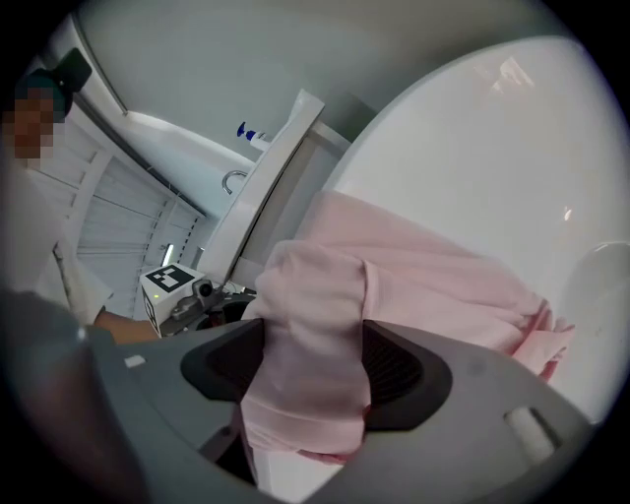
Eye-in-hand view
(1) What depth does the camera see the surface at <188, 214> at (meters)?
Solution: Close to 3.325 m.
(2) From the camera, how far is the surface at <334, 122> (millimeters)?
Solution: I'd estimate 452 mm.
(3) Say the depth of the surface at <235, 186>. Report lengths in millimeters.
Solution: Roughly 1057 mm from the viewpoint.
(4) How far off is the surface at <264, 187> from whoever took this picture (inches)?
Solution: It's about 9.5 in away.
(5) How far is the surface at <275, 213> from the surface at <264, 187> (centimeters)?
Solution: roughly 5.5 cm
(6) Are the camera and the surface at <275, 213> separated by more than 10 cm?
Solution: yes
